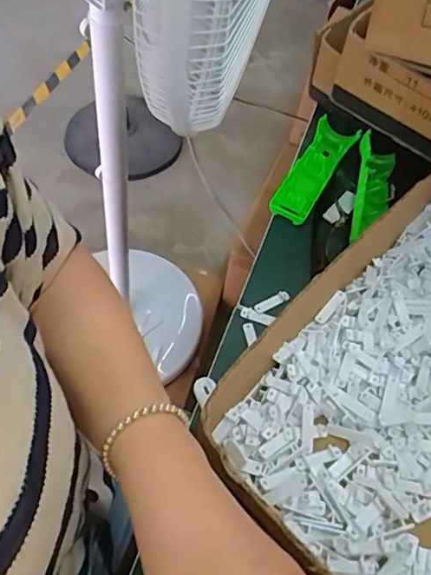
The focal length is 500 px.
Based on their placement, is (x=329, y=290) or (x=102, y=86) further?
(x=102, y=86)

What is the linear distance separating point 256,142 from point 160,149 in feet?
0.987

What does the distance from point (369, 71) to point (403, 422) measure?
31.8 centimetres

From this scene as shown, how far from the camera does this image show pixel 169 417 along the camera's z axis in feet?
1.008

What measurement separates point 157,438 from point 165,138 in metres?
1.311

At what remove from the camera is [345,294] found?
451mm

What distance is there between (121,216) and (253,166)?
890 mm

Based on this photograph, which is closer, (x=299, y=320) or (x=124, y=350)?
(x=124, y=350)

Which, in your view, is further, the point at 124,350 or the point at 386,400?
the point at 386,400

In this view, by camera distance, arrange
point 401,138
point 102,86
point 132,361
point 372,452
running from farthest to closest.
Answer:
point 102,86, point 401,138, point 372,452, point 132,361

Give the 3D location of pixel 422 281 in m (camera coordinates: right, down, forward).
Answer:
(0.199, -0.007, 0.480)

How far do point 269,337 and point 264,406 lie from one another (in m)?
0.056

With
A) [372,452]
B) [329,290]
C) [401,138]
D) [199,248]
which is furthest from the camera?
[199,248]

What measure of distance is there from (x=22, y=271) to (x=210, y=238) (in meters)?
1.147

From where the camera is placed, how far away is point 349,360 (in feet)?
1.370

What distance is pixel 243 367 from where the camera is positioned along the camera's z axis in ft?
1.262

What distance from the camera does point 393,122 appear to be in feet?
1.587

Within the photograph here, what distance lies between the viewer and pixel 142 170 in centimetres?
147.8

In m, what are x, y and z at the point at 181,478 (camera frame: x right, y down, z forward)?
(-0.018, 0.102, 0.283)

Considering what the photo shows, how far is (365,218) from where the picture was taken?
52.6cm

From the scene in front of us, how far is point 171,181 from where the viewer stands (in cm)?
146.9

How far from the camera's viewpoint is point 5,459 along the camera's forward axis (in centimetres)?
22.3

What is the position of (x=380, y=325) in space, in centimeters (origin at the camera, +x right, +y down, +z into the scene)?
(14.3, 3.2, 43.8)
